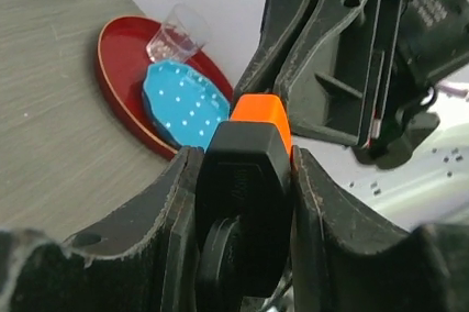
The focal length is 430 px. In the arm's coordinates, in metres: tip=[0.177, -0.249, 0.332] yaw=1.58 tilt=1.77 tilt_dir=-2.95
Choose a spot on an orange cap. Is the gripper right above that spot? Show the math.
Orange cap: at (255, 107)
Going straight down, the gripper lands at: (245, 156)
Offset right in the image ≈ -0.012 m (as if seen from straight overhead; perspective puts the point's pixel right of the landing spot)
Offset up in the image ≈ 0.000 m
Image right, in the arm's axes = (cos(yaw), sin(yaw)) = (cos(1.58), sin(1.58)) = (-0.009, 1.000)
Image up, in the arm's axes = (-sin(yaw), cos(yaw)) = (-1.000, -0.009)
Move = offset right * image right + offset up * image up = -0.012 * (-0.009, 1.000) + 0.000 * (-1.000, -0.009) = (0.000, -0.012) m
New position = tip + move = (0.177, -0.249) + (0.000, -0.012) = (0.177, -0.261) m
Length of the move = sqrt(0.000^2 + (-0.012)^2) = 0.012 m
Lined up (within 0.02 m)? 0.012 < 0.02, so yes
